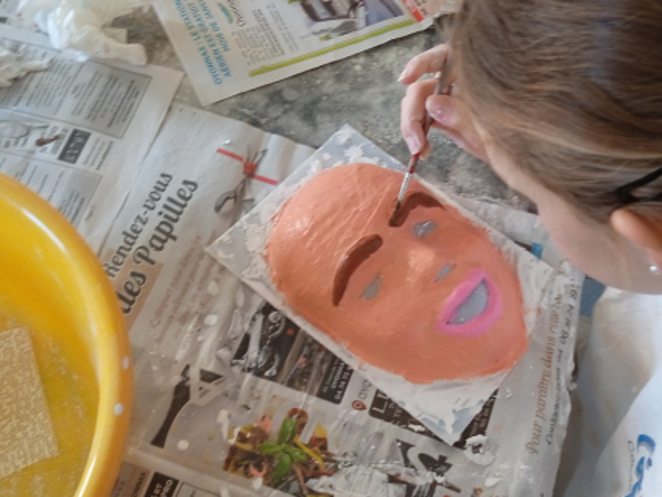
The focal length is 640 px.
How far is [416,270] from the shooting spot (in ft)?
2.35

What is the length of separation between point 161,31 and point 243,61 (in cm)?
13

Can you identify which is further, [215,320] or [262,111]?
[262,111]

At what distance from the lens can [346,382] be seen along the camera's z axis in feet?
2.30

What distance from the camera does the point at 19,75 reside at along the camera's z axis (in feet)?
2.90

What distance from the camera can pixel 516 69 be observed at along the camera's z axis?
33 centimetres

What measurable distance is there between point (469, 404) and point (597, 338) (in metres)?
0.20

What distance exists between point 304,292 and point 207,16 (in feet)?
1.52

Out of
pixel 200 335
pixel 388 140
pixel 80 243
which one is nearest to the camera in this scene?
pixel 80 243

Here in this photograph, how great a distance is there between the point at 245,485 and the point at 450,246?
0.34 metres

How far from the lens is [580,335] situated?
32.3 inches

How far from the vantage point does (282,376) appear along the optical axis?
2.30ft

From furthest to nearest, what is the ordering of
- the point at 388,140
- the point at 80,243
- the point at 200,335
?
the point at 388,140 → the point at 200,335 → the point at 80,243

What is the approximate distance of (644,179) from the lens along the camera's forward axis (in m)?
0.33

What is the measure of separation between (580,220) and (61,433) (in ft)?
1.86

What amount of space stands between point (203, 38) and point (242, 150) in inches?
7.8

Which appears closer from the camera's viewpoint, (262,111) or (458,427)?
(458,427)

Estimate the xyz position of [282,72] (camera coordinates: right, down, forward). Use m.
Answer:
(-0.07, -0.25, 0.90)

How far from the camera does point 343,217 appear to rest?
735 millimetres

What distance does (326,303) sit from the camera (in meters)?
0.72

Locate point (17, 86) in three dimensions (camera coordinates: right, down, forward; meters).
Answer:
(-0.41, -0.21, 0.88)

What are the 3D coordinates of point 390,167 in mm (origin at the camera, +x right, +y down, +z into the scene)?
(78, -106, 831)

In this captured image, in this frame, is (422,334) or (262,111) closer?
(422,334)
